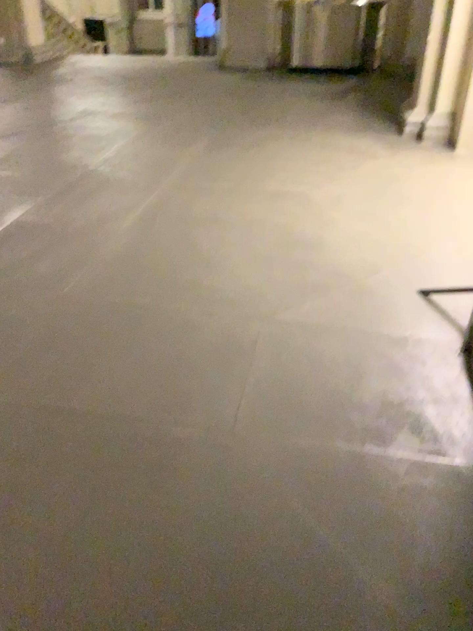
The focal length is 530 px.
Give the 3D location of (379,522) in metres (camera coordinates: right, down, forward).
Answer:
(0.42, 0.62, 1.52)

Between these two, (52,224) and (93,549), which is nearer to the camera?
(93,549)

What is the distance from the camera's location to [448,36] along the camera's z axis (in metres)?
4.69

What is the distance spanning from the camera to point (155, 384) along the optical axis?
6.70 feet

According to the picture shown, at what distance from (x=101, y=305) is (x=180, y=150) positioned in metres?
2.75

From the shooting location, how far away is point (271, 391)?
200 centimetres

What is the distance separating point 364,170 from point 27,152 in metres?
3.05

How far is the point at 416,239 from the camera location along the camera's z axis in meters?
3.20

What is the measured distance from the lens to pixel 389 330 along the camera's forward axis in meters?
2.35

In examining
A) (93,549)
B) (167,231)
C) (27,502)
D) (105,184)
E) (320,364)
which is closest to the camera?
(93,549)

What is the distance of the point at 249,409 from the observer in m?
1.93

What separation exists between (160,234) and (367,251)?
1247 millimetres

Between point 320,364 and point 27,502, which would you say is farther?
point 320,364

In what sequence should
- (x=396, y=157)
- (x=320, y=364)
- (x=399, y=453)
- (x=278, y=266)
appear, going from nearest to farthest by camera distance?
(x=399, y=453), (x=320, y=364), (x=278, y=266), (x=396, y=157)

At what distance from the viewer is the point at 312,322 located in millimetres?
2404

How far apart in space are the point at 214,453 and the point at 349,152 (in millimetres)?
3837

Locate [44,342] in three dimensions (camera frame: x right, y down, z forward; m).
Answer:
(-0.83, 0.15, 2.28)

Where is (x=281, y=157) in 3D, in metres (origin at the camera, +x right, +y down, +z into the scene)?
(0.40, -1.34, 4.68)

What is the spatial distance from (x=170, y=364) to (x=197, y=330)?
0.26 meters

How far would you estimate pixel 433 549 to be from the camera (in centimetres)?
145

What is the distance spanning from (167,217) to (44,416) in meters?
1.88

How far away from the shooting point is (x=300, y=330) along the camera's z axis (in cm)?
235

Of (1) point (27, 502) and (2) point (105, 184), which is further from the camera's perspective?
(2) point (105, 184)
